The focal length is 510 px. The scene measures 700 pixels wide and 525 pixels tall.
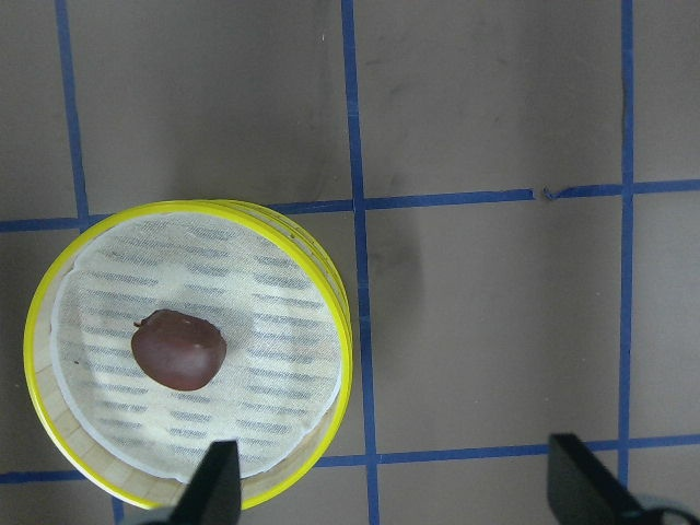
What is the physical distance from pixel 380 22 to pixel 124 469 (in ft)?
1.344

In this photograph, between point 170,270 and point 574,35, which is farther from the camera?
point 574,35

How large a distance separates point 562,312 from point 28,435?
515 mm

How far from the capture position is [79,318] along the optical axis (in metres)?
0.370

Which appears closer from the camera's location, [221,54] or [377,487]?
[221,54]

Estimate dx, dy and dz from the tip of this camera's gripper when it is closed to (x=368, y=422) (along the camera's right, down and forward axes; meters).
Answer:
(0.000, 0.094, 0.316)

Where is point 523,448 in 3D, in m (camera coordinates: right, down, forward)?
(0.158, 0.180, 0.480)

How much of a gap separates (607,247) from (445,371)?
0.185 metres

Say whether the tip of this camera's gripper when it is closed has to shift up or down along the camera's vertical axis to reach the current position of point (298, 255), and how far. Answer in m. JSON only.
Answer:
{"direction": "up", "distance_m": 0.063}

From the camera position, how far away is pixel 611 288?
46.1 cm

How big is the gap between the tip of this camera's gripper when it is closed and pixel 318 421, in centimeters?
22.6

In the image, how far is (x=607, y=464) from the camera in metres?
0.482

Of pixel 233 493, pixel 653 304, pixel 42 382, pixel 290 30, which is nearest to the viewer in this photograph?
pixel 233 493

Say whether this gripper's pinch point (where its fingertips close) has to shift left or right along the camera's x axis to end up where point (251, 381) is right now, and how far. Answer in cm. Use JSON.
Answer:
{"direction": "left", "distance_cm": 9.0}

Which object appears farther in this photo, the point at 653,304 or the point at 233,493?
the point at 653,304

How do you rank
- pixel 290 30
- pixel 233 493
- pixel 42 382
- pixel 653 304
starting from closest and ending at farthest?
pixel 233 493 < pixel 42 382 < pixel 290 30 < pixel 653 304

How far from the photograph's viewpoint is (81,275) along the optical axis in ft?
1.184

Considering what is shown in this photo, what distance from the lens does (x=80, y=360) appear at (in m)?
0.375

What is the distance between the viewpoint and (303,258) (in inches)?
13.14

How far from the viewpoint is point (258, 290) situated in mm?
372

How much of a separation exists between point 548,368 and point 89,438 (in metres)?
0.390

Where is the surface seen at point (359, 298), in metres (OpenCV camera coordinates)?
(0.002, 0.035, 0.461)

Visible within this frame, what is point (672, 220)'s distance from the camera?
0.453 metres

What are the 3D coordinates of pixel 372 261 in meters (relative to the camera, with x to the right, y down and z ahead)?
(0.014, 0.002, 0.457)

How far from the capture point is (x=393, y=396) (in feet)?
1.552

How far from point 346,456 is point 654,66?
0.448 metres

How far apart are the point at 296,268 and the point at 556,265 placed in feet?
0.792
